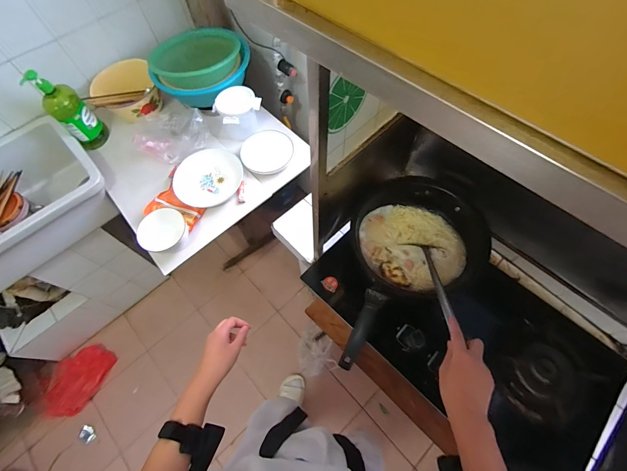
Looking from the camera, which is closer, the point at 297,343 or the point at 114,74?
the point at 114,74

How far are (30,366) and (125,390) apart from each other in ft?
1.340

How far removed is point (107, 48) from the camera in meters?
1.054

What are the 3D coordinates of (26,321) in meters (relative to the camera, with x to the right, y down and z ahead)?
(-1.169, 0.351, 1.224)

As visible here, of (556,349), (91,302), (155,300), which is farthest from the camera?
(155,300)

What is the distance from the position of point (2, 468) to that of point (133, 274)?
88.5cm

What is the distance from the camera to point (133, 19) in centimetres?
106.1

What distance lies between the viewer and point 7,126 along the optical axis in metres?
0.996

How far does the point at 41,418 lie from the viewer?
1.246 metres

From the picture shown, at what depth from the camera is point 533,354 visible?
0.689 meters

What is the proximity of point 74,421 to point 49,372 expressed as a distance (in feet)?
0.794

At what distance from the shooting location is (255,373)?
1.366m

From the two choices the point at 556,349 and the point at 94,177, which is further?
the point at 94,177

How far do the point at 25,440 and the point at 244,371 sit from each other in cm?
90.7

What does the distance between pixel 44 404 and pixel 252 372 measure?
85.6cm

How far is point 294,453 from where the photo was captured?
475 mm

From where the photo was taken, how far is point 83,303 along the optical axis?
1.265 m

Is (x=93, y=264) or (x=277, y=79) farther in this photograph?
(x=93, y=264)

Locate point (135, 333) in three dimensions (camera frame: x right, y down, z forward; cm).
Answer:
(-85.6, 46.9, 144.2)

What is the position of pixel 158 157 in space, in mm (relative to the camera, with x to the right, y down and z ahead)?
(-503, -251, 976)

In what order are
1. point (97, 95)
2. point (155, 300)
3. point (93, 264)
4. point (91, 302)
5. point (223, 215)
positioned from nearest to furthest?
point (223, 215) < point (97, 95) < point (93, 264) < point (91, 302) < point (155, 300)

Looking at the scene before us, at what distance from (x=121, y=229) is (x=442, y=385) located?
3.817ft

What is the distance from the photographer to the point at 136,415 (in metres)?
1.296
